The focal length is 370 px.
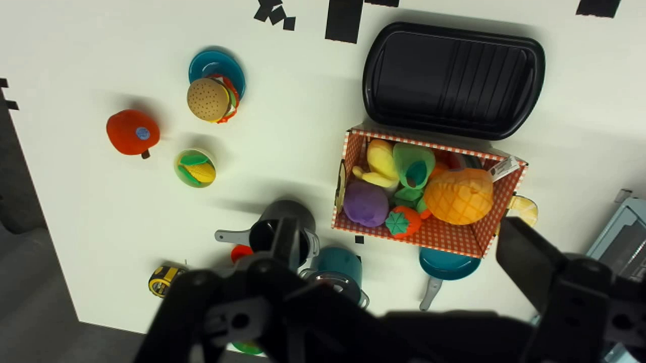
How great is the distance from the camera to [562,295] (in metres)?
0.09

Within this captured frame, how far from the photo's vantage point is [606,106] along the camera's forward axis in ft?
1.80

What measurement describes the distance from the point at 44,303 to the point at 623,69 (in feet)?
6.70

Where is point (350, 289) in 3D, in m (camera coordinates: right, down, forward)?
(0.048, 0.202, 0.695)

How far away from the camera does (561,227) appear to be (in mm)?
661

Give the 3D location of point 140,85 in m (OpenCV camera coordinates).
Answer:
(-0.323, -0.170, 0.650)

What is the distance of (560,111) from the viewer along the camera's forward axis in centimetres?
56.5

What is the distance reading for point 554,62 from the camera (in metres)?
0.53

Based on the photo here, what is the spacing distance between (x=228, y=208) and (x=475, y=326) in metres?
0.70

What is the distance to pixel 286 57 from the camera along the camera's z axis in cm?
58.7

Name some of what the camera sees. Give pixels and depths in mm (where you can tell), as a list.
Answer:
- black pot [291,212]
- lid [337,282]
- blue pot [343,262]: 718 mm

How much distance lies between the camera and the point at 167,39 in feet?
1.97

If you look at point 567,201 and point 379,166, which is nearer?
point 379,166

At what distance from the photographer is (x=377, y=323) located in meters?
0.09

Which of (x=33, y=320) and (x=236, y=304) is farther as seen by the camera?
(x=33, y=320)

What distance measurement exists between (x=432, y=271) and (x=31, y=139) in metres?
0.84

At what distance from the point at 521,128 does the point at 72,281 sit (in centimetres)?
107.2

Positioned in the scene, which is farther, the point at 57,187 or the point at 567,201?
the point at 57,187
